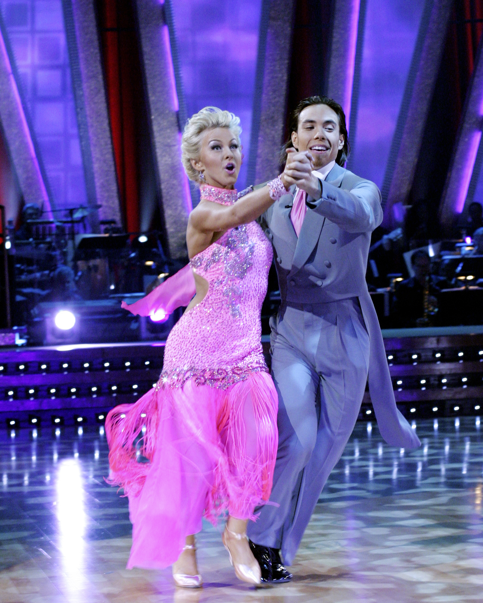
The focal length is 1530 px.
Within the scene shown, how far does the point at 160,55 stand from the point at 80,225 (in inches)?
83.1

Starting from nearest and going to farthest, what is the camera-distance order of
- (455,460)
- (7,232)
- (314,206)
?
1. (314,206)
2. (455,460)
3. (7,232)

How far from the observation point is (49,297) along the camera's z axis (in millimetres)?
15469

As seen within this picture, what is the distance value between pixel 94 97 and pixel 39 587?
12.5 meters

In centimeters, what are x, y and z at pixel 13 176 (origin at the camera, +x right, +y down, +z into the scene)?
(-251, -138, 1680)

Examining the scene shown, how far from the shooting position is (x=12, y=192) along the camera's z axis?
55.1ft

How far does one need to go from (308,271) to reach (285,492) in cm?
69

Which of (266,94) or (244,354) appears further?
(266,94)

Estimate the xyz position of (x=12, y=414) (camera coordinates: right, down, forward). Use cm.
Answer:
(-170, 85, 1137)

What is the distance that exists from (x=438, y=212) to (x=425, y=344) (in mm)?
5797

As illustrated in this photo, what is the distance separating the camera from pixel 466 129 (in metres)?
17.5

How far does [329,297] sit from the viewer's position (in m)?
4.81

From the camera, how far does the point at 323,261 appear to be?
4762 mm

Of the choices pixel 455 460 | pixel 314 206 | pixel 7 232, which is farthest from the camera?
pixel 7 232

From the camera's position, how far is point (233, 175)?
4.89 meters

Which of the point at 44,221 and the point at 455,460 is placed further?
the point at 44,221

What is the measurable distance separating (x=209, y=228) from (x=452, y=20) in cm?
1324

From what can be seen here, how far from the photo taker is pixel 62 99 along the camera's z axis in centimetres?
1677

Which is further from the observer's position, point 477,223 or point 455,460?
point 477,223

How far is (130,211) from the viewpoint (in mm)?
16891

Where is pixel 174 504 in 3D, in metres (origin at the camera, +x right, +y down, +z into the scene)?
(-0.20, 0.60, 4.47)

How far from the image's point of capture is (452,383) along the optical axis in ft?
38.9

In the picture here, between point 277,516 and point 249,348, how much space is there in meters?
0.52
